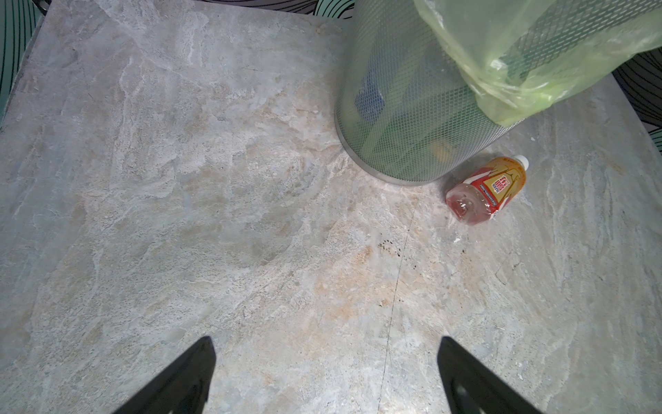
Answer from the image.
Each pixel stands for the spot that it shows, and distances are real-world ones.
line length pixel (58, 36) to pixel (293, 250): 17.5 inches.
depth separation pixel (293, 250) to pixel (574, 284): 2.1 inches.
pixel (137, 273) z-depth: 10.0 inches.
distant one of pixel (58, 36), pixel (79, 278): Pixel (58, 36).
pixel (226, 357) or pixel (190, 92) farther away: Pixel (190, 92).
